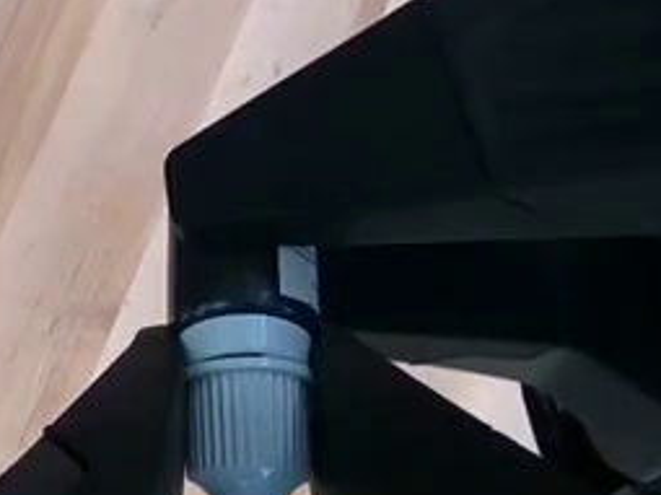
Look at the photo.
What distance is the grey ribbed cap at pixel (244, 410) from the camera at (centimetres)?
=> 9.3
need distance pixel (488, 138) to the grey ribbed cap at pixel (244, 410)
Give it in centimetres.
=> 3.9
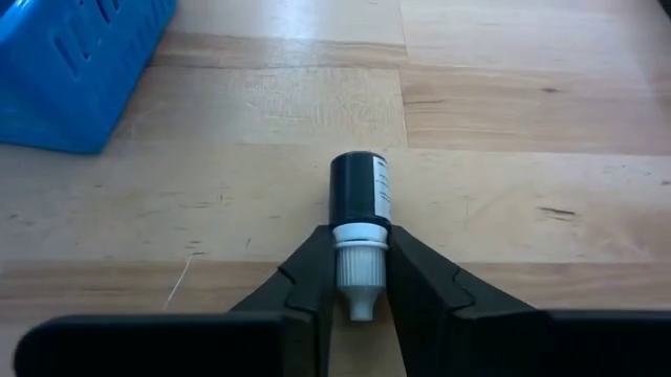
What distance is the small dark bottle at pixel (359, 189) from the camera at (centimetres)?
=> 9.8
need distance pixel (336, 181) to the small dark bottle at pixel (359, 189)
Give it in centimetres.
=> 0.8
